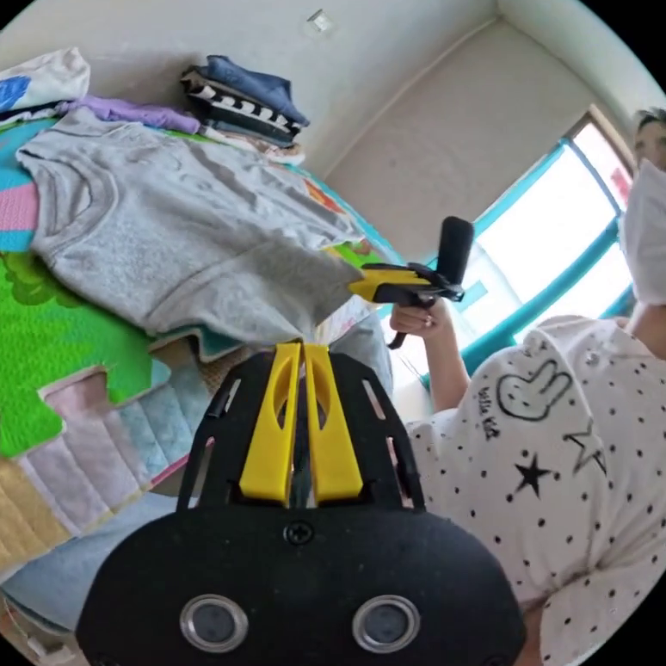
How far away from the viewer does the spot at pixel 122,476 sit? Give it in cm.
The spot at pixel 122,476 sits about 14.7 cm away.
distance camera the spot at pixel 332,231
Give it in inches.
It's about 26.1 in away.
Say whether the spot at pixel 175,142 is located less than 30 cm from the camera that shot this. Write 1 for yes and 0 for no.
0
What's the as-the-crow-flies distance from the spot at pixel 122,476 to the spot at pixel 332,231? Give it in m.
About 0.698 m, straight-line.
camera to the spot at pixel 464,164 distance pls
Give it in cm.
The camera is 175.4 cm from the spot at pixel 464,164.
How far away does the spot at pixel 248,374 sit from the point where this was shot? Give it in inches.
3.7 in, roughly.
